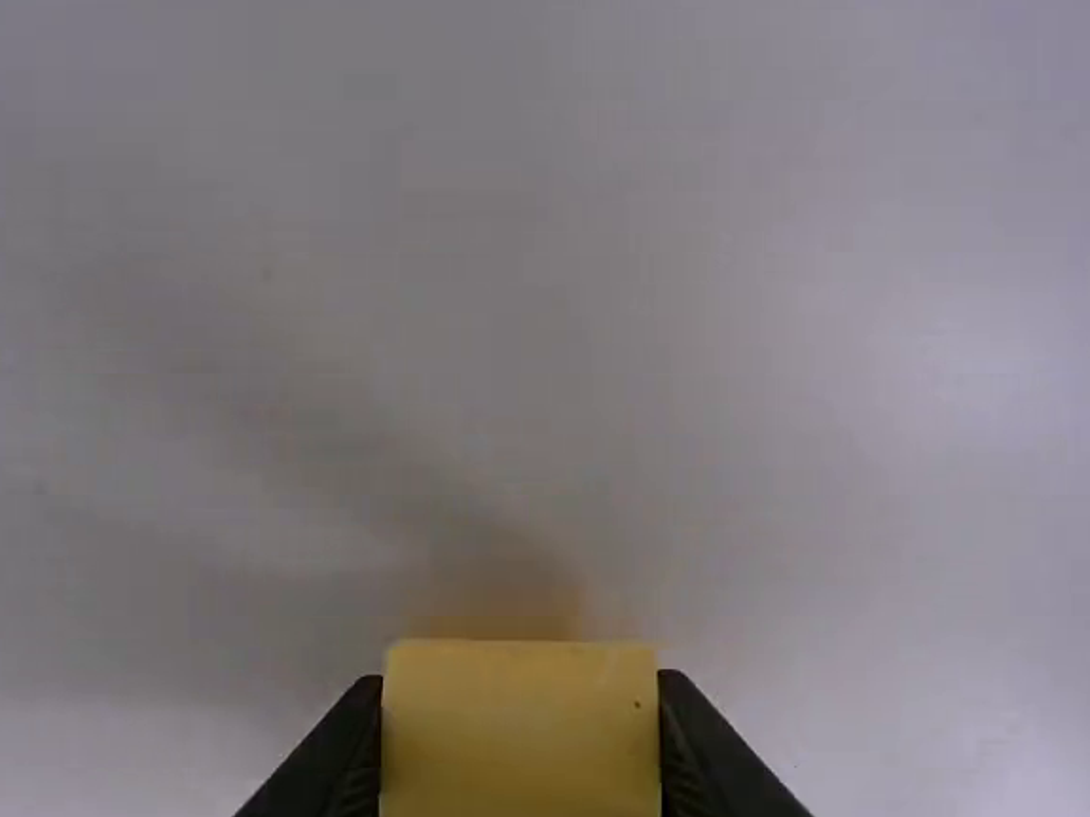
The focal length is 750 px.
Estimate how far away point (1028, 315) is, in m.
0.098
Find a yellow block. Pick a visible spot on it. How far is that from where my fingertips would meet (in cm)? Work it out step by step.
Where the fingertips would meet: pixel (529, 715), depth ≈ 9.5 cm
Yellow block: pixel (486, 789), depth ≈ 6.4 cm
Forward = object depth − fingertip depth = 6.4 − 9.5 = -3.1 cm
Right of the fingertips ≈ -0.4 cm
Down from the fingertips ≈ -0.5 cm
Total distance = √(forward² + right² + down²) = √((-3.1)² + (-0.4)² + (-0.5)²) = 3.2 cm
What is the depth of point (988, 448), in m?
0.108
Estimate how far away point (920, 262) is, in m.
0.093
